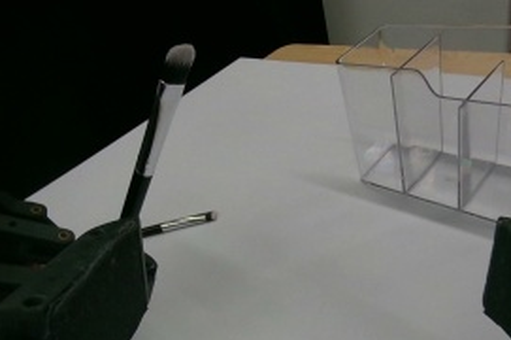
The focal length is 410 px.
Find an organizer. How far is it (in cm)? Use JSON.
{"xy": [494, 140], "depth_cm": 22.2}
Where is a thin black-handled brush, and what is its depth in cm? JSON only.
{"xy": [180, 57], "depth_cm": 13.4}
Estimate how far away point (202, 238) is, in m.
0.331
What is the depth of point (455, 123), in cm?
23.3
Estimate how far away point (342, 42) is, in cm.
168.6
